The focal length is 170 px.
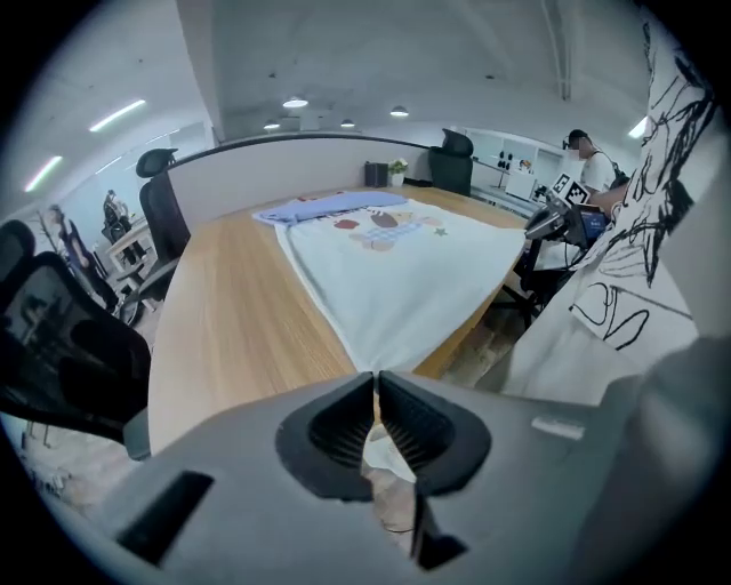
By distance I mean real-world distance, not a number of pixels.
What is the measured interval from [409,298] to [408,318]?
31mm

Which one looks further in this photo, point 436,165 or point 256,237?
point 436,165

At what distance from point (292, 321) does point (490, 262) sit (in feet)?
1.117

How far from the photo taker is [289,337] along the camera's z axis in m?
0.165

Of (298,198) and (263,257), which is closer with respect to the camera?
(263,257)

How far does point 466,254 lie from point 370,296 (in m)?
0.214

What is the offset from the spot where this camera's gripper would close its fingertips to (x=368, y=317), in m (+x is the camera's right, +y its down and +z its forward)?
(-0.011, -0.021, 0.081)

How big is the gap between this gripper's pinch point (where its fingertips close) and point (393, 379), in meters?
0.018

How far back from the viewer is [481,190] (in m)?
1.275

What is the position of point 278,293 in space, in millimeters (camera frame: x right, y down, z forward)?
(-124, 6, 213)

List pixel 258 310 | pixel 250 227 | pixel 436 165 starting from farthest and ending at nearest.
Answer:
pixel 436 165 → pixel 250 227 → pixel 258 310

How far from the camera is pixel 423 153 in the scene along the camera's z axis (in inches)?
37.94

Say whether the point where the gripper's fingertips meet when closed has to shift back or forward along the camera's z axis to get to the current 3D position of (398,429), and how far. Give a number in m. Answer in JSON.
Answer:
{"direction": "back", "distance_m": 0.025}

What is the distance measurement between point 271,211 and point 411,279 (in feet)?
1.633

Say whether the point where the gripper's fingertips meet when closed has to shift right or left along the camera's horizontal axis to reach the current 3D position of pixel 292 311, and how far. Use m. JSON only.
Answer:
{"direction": "left", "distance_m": 0.100}

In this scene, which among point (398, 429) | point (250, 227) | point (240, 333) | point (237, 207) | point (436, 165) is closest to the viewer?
point (398, 429)

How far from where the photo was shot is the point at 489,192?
48.44 inches

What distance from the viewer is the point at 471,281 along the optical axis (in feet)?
0.800

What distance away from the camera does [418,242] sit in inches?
12.70

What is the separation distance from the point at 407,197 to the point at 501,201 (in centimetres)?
114.9

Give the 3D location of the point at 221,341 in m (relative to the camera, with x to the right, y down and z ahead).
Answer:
(-0.164, 0.058, 0.149)

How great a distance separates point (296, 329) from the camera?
17.3 cm

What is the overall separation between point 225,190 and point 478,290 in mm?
827

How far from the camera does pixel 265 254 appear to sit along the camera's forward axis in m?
0.286

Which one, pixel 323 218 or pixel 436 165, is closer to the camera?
pixel 323 218

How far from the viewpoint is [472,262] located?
28.2cm

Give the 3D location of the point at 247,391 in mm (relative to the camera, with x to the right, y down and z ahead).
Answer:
(-109, 91, 119)
